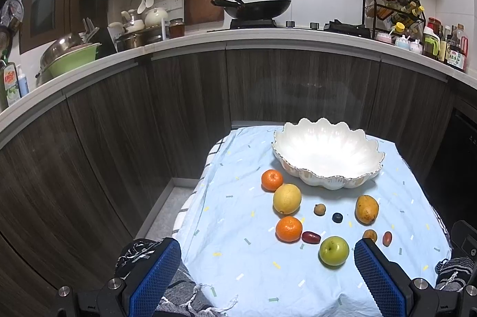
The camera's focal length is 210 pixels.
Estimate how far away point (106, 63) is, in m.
0.481
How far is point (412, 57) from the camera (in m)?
0.569
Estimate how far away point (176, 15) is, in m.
0.964
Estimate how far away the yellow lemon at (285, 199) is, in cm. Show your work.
Actual size ≈ 5.4 cm
Edges: (273, 199), (301, 199)
Apparent size = 301 − 273 = 28 px
Depth = focal length × actual size / apparent size = 210 × 5.4 / 28 = 40.5 cm
